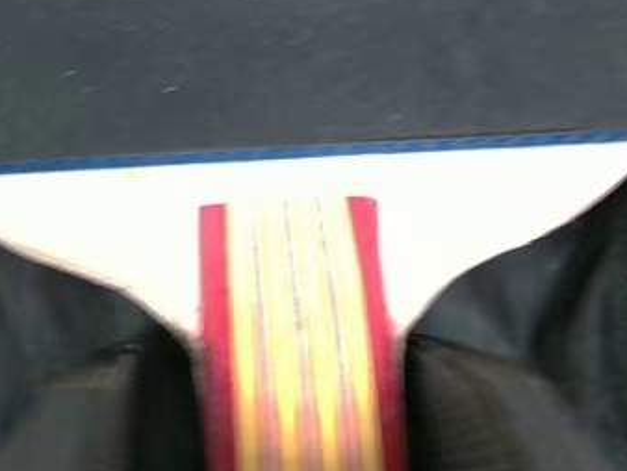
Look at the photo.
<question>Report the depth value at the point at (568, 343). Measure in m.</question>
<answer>0.105 meters</answer>
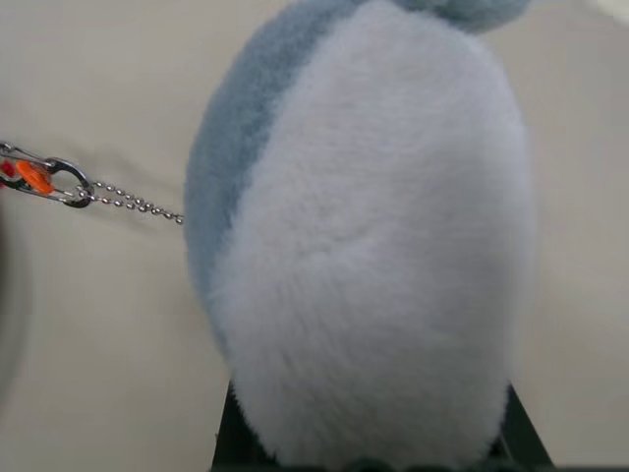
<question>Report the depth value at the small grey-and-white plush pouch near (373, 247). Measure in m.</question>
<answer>0.055 meters</answer>
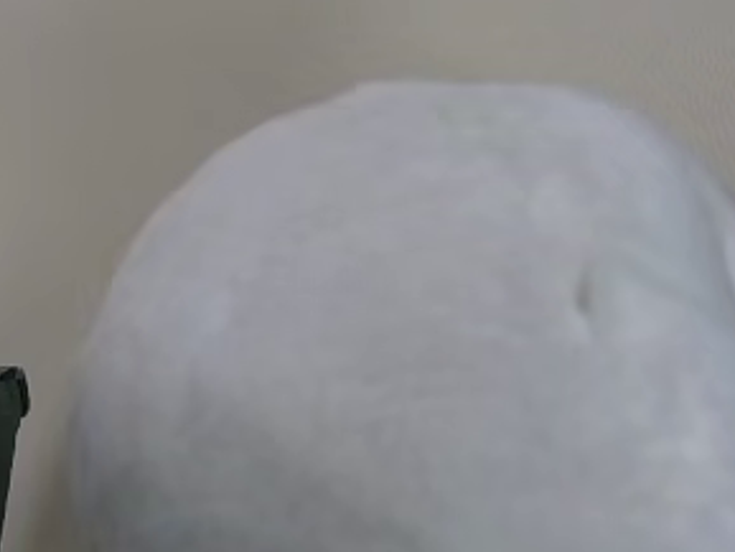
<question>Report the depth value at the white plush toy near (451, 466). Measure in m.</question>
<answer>0.073 meters</answer>
